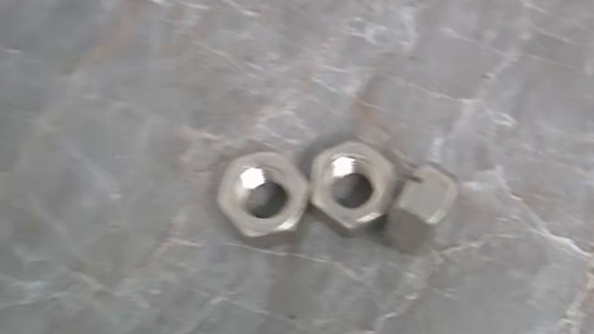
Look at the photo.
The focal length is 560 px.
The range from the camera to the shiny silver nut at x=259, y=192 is 17 cm.
